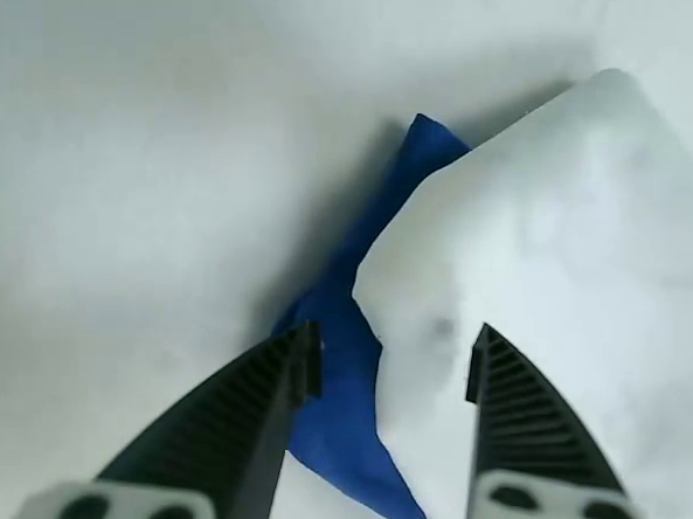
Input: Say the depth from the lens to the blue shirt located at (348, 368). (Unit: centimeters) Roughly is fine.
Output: 17
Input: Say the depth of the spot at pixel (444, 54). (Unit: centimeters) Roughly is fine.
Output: 18
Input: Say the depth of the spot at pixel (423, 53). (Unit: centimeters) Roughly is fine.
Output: 18
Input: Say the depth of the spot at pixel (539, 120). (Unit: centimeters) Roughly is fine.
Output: 17
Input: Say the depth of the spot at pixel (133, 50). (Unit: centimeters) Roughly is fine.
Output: 17
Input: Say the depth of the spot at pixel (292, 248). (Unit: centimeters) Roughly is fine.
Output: 19
